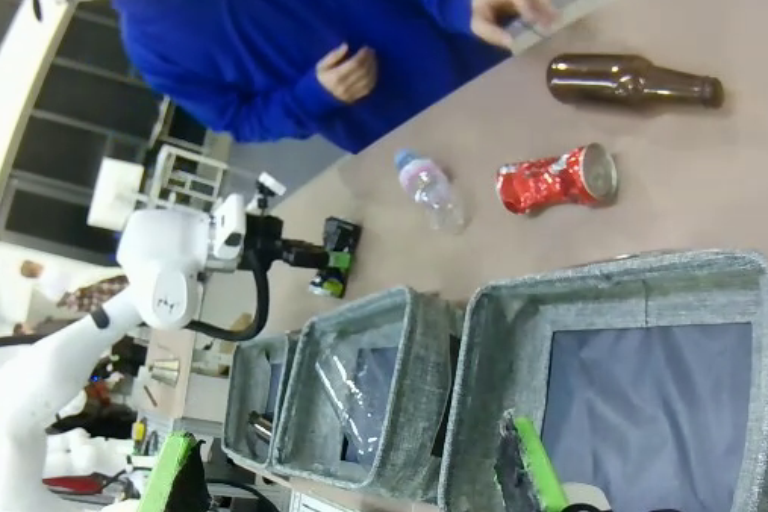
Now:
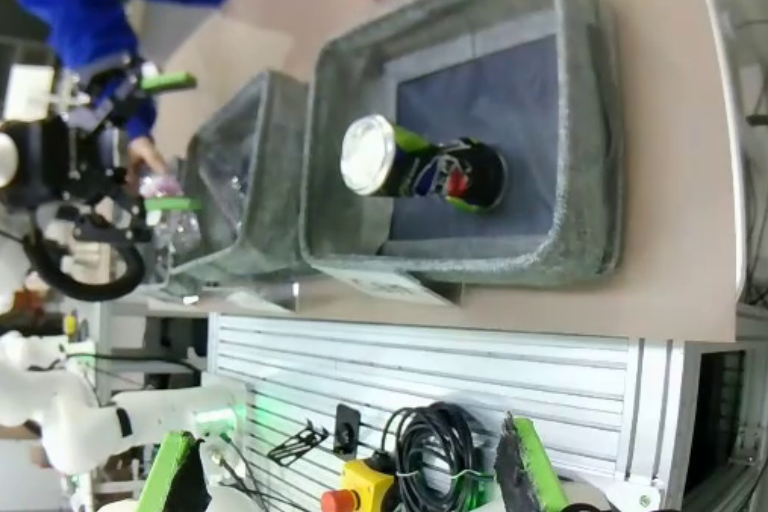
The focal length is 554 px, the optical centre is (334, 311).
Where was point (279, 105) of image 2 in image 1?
[420, 333]
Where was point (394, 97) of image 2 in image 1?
[548, 346]
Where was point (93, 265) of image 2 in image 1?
[171, 383]
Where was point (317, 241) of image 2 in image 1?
[454, 498]
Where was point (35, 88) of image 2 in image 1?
[124, 184]
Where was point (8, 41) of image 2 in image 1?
[100, 131]
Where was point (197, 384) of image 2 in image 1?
[261, 511]
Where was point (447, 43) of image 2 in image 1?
[616, 301]
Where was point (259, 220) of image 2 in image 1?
[392, 461]
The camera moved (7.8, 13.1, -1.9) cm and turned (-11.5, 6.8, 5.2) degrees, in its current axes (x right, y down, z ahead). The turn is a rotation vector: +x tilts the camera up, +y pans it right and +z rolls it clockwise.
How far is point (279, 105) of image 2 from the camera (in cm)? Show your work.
Same point in image 1: (420, 333)
Lens distortion: too large to triangulate
Depth ≈ 57.5 cm
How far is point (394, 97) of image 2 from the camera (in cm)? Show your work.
Same point in image 1: (548, 346)
Lens distortion: too large to triangulate
Depth ≈ 52.9 cm
